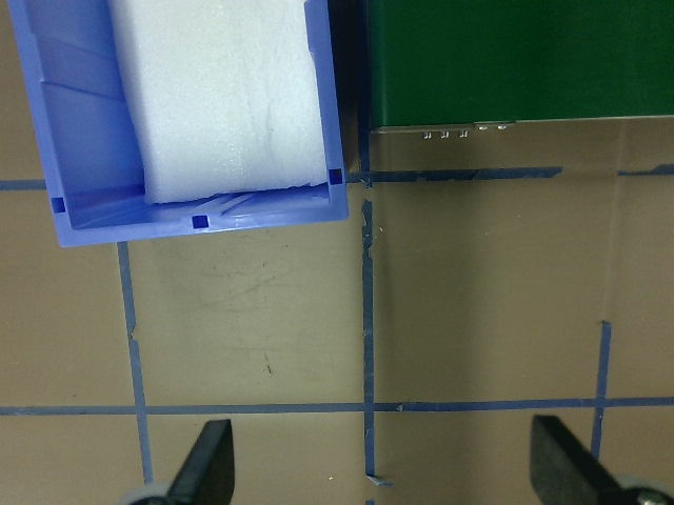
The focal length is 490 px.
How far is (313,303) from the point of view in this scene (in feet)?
1.611

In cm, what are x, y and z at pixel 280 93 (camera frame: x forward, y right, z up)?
(41.8, -5.1, 13.8)

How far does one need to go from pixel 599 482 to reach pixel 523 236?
38.9 cm

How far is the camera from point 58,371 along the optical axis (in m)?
0.511

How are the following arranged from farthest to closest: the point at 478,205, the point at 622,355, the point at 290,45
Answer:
the point at 622,355, the point at 478,205, the point at 290,45

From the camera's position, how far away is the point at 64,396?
0.516 meters

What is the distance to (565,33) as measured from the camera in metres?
0.366

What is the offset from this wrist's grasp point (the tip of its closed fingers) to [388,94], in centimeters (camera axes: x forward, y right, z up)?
(21.8, 2.5, 18.2)

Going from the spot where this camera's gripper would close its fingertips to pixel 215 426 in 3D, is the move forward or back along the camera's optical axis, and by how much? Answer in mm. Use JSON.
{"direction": "back", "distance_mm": 21}

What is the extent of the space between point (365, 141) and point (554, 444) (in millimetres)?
364

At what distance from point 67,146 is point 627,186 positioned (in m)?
0.478

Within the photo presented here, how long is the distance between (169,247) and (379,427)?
0.940 ft

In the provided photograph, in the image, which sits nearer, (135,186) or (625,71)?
(625,71)

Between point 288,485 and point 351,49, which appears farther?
point 288,485

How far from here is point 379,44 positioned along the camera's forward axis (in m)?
0.373

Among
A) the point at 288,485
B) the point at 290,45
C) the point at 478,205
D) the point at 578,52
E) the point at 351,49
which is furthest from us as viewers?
the point at 288,485

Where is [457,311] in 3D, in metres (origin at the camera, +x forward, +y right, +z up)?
(0.491, 0.118, -0.058)

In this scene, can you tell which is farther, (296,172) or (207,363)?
(207,363)

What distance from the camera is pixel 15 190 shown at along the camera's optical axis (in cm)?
47.1

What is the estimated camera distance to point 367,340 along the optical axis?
1.635 ft

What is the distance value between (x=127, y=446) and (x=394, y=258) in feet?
1.155

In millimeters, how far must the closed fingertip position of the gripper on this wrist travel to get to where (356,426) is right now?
380

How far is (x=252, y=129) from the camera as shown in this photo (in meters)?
0.424

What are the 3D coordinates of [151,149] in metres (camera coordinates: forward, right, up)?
(0.427, -0.165, 0.091)

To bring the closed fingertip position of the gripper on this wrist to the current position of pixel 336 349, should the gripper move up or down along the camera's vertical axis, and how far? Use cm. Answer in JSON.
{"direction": "down", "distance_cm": 4.1}

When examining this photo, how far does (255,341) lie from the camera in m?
0.500

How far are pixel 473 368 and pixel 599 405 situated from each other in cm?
14.1
